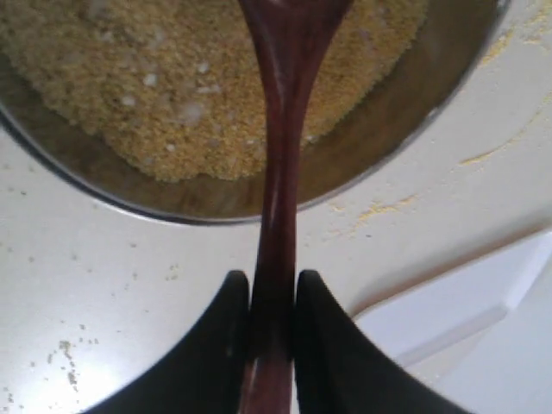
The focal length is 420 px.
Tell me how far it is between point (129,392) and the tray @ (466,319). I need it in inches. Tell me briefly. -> The distance is about 21.5 inches.
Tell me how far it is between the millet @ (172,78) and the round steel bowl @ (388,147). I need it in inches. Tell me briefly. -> The distance is about 3.0 inches.
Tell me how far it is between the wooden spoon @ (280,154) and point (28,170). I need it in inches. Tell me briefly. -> The distance is about 4.5 inches.
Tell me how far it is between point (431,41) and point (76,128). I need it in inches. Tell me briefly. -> The distance is about 4.5 inches.
